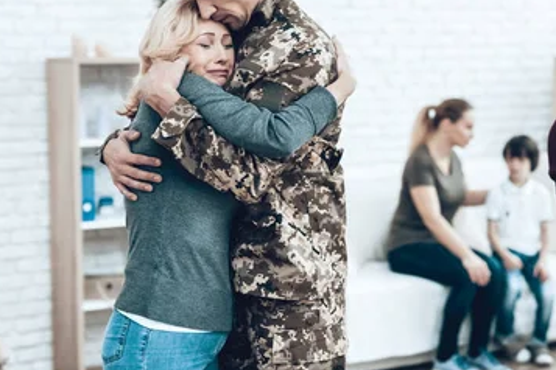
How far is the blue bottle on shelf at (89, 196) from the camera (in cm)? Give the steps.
Endpoints: (88, 165), (89, 221)
True size: about 23.6 cm
Size in pixels = sqrt((89 - 88)^2 + (221 - 165)^2) = 56 px
Focal length: about 1080 px
Depth = focal length * true size / size in pixels = 1080 * 23.6 / 56 = 455.1 cm
